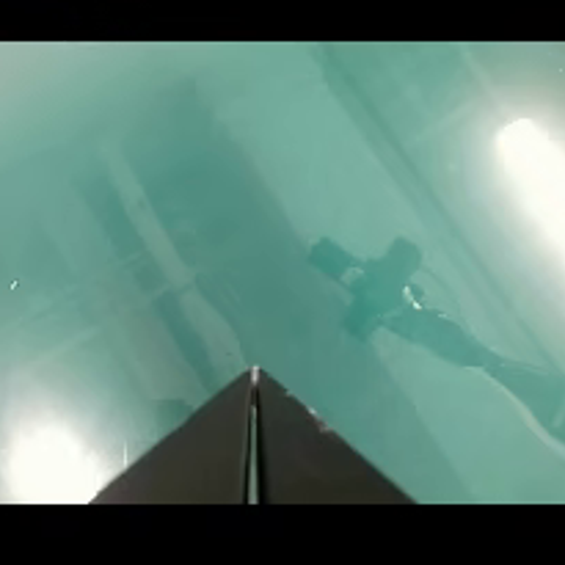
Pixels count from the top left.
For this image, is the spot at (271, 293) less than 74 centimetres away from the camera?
yes
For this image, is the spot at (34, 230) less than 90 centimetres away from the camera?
yes
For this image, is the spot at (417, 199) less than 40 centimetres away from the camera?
no
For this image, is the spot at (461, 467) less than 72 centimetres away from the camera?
yes
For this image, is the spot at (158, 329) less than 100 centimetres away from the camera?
yes
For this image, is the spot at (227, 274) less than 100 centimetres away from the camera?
yes
